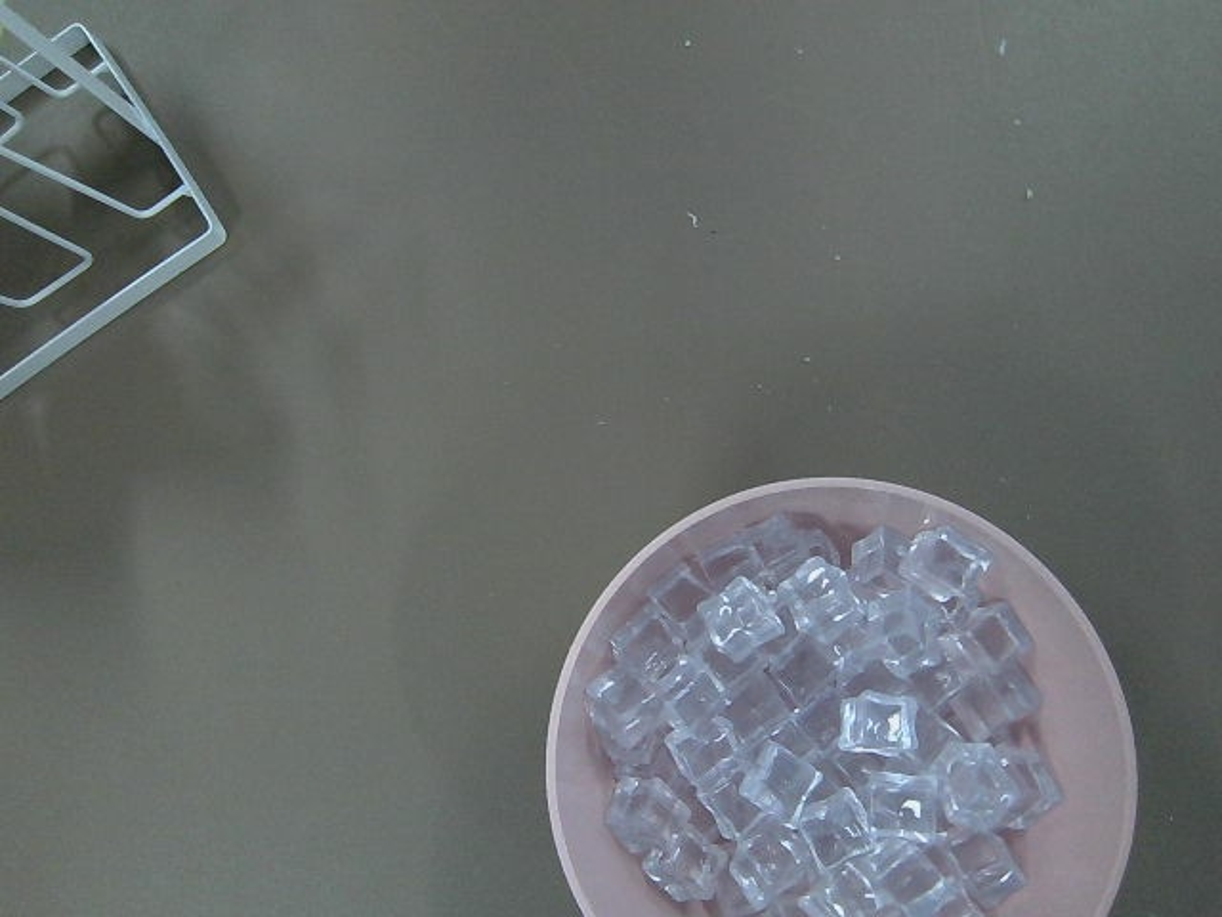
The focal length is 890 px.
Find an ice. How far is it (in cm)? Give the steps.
Pixel: (739, 619)
Opposite edges: (711, 638), (770, 599)
Size in the image = sqrt((770 - 711)**2 + (638 - 599)**2) = 71 px
Real size ~ 2.7 cm
Distance = focal length * real size / size in the image = 890 * 2.7 / 71 = 33.8 cm
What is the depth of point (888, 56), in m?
0.416
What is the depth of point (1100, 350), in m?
0.400
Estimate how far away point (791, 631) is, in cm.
33.8
